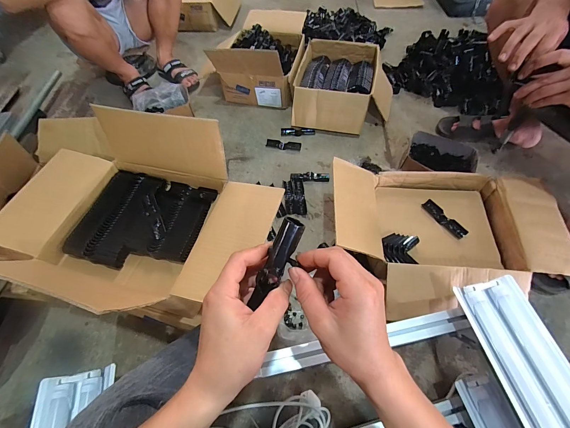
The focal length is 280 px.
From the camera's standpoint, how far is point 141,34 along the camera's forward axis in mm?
1170

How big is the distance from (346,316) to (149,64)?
143.6cm

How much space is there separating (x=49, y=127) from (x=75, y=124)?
74 millimetres

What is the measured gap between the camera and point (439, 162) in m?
0.98

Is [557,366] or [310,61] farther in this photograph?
[310,61]

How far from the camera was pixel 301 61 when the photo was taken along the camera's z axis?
1.10 metres

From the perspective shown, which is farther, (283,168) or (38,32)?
(38,32)

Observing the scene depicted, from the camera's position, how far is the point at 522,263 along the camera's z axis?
65.7 cm

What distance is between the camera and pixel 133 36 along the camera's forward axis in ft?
3.82

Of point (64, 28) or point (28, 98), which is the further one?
point (28, 98)

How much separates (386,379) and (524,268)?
24.39 inches

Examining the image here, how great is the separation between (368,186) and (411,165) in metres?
0.22

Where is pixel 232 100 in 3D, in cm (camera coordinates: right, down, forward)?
(-21.8, -47.3, 116.9)

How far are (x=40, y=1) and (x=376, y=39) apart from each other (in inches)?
49.58

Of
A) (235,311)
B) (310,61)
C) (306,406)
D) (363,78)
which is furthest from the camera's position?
(310,61)

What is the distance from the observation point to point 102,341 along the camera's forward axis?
718 millimetres

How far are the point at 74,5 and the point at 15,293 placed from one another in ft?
2.70

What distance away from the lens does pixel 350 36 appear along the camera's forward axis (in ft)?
4.25

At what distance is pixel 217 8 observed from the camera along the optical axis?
1.45 metres

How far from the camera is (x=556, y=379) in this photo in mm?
456

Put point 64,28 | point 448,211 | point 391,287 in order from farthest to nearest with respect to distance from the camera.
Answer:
point 64,28, point 448,211, point 391,287

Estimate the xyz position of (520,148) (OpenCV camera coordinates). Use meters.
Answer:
(0.846, -0.235, 1.005)

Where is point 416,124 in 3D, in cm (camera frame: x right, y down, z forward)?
(50.8, -34.5, 108.0)
